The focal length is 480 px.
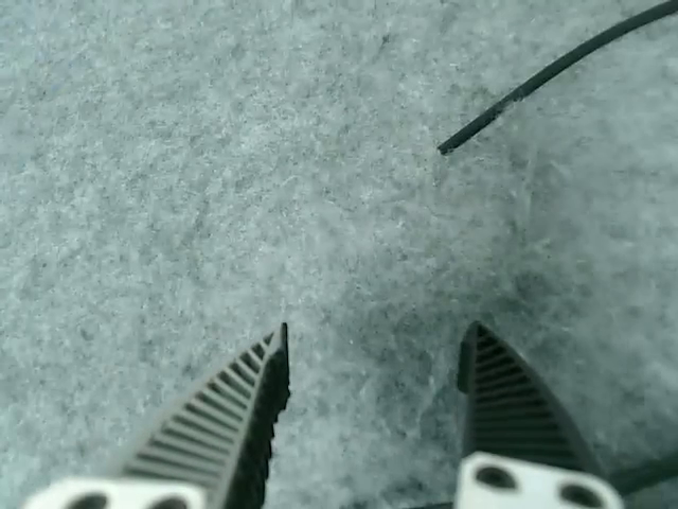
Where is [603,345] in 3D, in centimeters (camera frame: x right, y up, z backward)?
(8.4, -2.8, -15.3)

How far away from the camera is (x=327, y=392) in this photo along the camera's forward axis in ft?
0.55

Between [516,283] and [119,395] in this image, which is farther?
[119,395]

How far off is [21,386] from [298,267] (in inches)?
4.87

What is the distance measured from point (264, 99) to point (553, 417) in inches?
6.81

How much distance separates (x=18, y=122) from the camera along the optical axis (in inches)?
9.53

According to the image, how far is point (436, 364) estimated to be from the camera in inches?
6.38

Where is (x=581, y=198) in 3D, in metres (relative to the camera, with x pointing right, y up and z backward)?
(0.085, 0.020, -0.168)

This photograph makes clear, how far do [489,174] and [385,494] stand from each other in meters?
0.12

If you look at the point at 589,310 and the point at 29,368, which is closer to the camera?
the point at 589,310

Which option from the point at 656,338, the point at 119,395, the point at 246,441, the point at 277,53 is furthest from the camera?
the point at 277,53

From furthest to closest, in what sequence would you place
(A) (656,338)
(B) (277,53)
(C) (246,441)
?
(B) (277,53) → (A) (656,338) → (C) (246,441)

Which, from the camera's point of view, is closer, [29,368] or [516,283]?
[516,283]

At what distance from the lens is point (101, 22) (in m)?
0.25

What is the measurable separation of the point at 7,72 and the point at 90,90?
6.1cm

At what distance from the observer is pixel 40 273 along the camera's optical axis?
21.0 centimetres

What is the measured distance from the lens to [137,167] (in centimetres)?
21.6

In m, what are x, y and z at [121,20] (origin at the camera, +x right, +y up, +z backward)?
(-0.112, 0.121, -0.247)

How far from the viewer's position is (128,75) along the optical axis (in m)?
0.23

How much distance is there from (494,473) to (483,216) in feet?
0.37

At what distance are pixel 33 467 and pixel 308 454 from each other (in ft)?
0.36

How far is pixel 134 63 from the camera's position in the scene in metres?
0.24

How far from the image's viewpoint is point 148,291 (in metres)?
0.20
